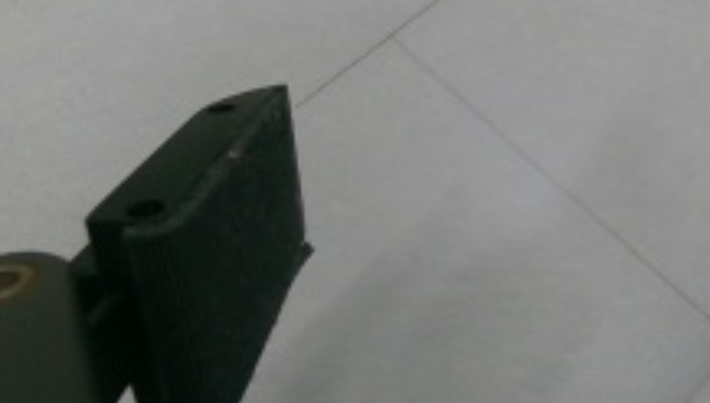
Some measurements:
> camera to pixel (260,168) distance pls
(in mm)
It's roughly 97 millimeters from the lens.
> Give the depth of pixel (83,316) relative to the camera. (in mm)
75 millimeters.
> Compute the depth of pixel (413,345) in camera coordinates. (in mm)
I'd estimate 127 millimeters.
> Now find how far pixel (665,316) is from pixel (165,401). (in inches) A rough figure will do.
It's about 3 inches.
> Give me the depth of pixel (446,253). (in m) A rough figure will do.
Looks like 0.13 meters.
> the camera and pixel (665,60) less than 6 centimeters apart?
No
